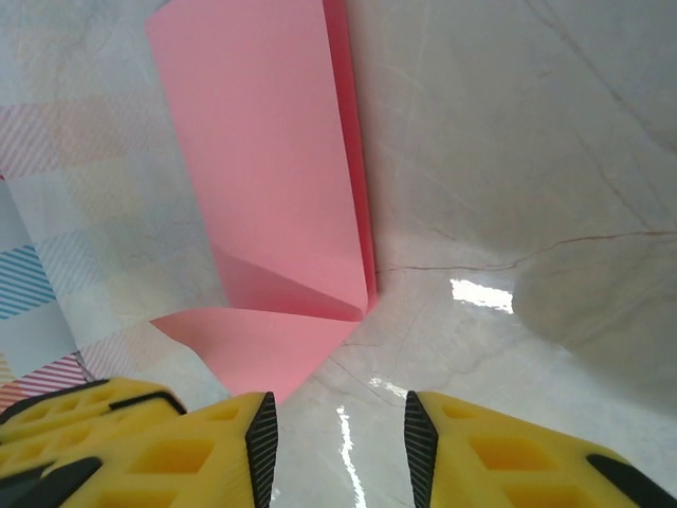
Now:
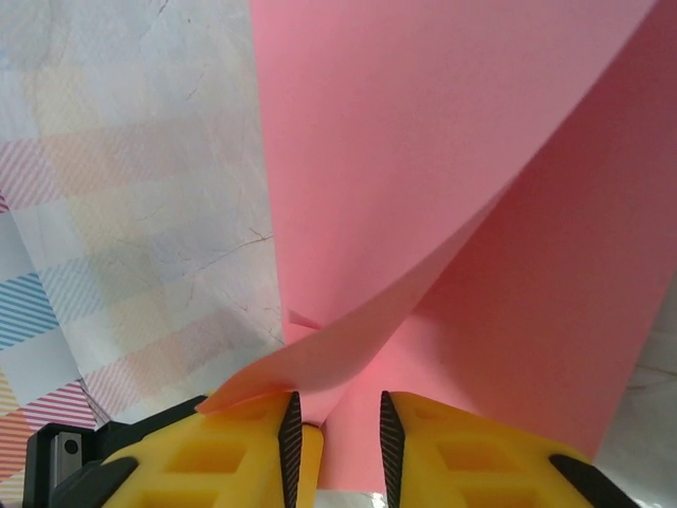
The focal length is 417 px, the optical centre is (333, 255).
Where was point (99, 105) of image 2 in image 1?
[142, 101]
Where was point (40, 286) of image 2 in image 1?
[36, 259]
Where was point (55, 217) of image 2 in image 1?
[66, 198]
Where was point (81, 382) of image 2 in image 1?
[78, 355]
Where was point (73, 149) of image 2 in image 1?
[99, 137]
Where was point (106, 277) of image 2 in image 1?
[125, 266]
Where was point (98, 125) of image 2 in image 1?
[137, 120]
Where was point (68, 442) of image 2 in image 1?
moved
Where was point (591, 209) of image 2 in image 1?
out of view
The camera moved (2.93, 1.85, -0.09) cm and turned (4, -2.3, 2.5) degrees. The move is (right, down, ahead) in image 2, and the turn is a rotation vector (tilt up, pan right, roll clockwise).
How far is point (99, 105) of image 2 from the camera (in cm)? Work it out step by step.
In image 1: (142, 101)
Lens distortion: small
Without the rotation = (142, 101) rotated by (-4, 2.3, -2.5) degrees = (160, 143)
Parallax in x = 160 − 99 = 61 px
Pixels from centre = 160 − 333 = -173 px
Depth = (focal length × move right − pixels from centre × move ahead) ÷ parallax = (417 × 2.93 − (-173) × (-0.09)) ÷ 61 = (1221.81 − 15.57) ÷ 61 = 1206.24 ÷ 61 = 19.8 cm
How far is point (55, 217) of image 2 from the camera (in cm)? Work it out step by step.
In image 1: (66, 198)
Lens distortion: small
Without the rotation = (66, 198) rotated by (-4, 2.3, -2.5) degrees = (89, 239)
Parallax in x = 89 − 55 = 34 px
Pixels from centre = 89 − 333 = -244 px
Depth = (focal length × move right − pixels from centre × move ahead) ÷ parallax = (417 × 2.93 − (-244) × (-0.09)) ÷ 34 = (1221.81 − 21.96) ÷ 34 = 1199.85 ÷ 34 = 35.3 cm
